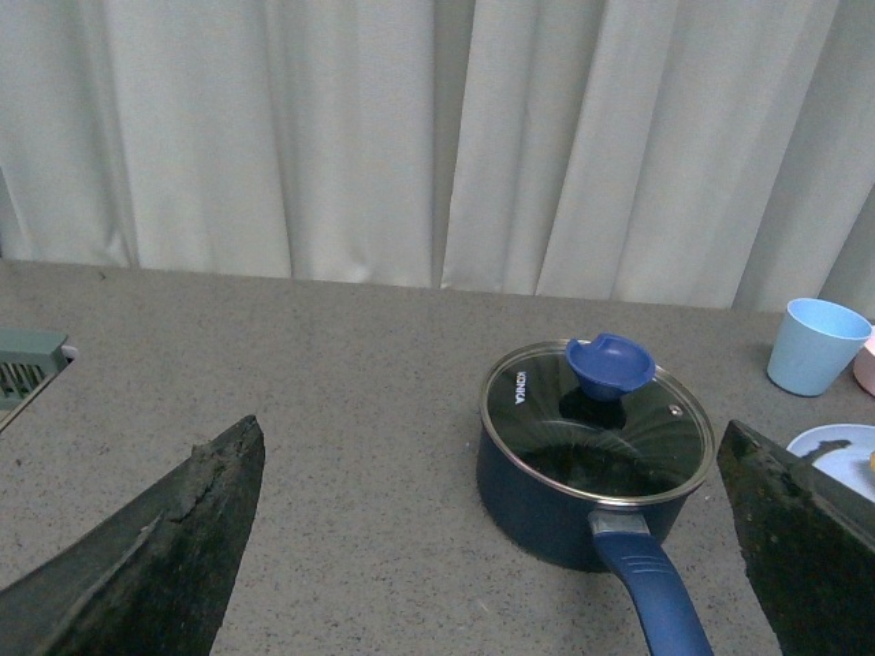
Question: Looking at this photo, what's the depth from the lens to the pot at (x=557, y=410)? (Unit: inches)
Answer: 15.7 inches

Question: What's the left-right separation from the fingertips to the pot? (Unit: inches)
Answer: right by 3.1 inches

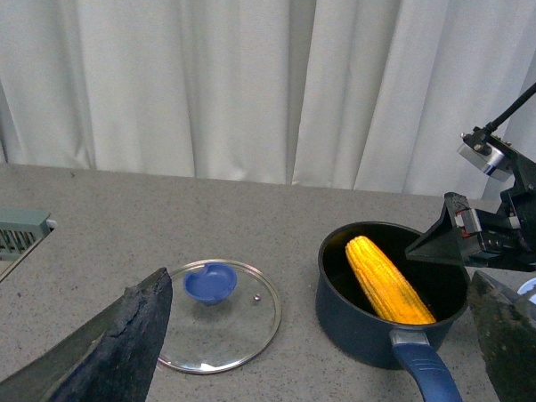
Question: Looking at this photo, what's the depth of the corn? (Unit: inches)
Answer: 15.0 inches

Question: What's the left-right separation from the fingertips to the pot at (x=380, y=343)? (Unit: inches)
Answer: right by 3.4 inches

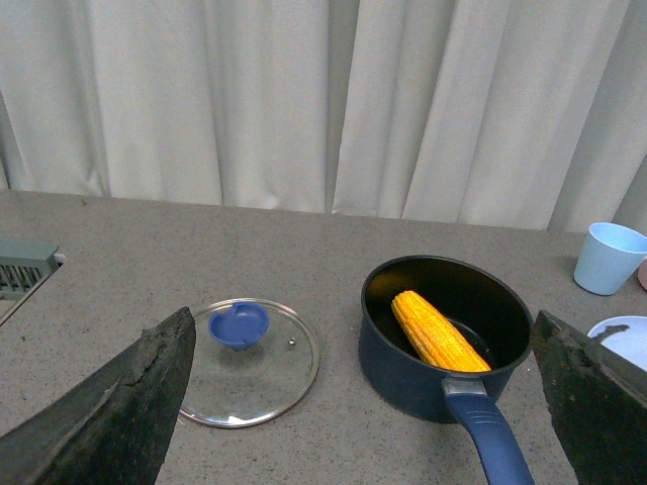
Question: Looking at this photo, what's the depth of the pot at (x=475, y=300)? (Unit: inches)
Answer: 18.2 inches

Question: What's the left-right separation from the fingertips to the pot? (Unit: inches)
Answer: right by 6.5 inches

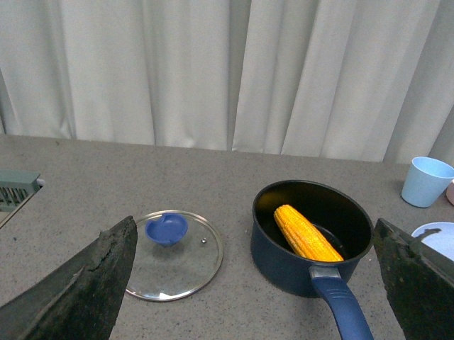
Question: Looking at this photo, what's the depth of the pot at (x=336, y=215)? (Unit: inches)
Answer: 18.0 inches

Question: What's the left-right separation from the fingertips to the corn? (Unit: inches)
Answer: right by 4.0 inches

